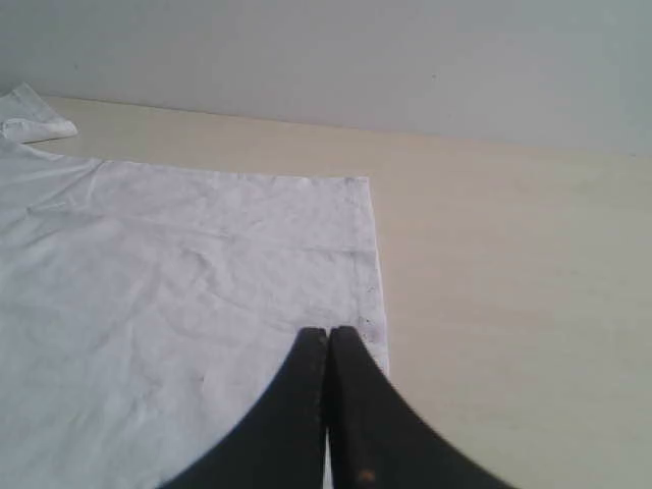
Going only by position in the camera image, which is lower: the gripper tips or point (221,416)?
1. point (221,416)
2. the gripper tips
1

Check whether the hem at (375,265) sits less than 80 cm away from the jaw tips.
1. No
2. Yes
2

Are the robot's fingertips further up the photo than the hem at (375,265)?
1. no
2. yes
1

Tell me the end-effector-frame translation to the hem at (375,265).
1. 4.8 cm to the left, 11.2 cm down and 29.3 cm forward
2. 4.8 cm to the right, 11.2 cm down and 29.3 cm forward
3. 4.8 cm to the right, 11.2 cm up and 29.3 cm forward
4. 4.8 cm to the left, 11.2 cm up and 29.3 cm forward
2

